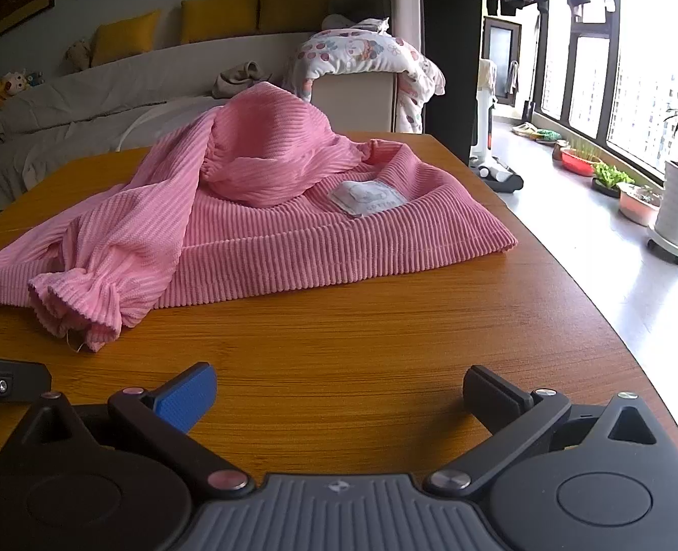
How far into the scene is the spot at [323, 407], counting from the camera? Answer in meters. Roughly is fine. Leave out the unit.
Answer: 0.15
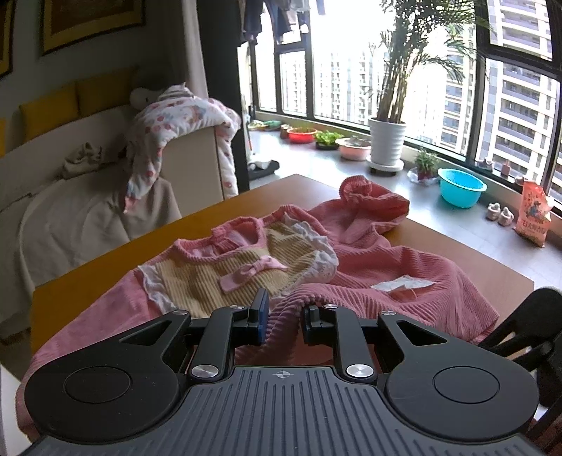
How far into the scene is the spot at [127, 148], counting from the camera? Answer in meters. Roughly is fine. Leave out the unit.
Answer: 0.83
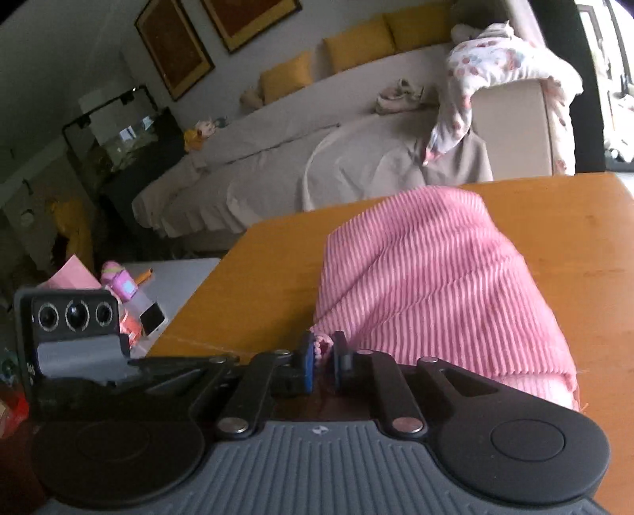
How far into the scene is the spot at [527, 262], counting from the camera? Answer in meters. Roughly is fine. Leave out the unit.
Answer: 0.20
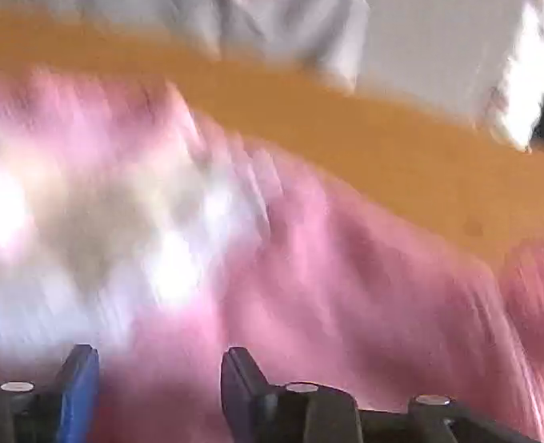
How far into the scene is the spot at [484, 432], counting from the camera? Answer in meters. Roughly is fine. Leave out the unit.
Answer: 0.09
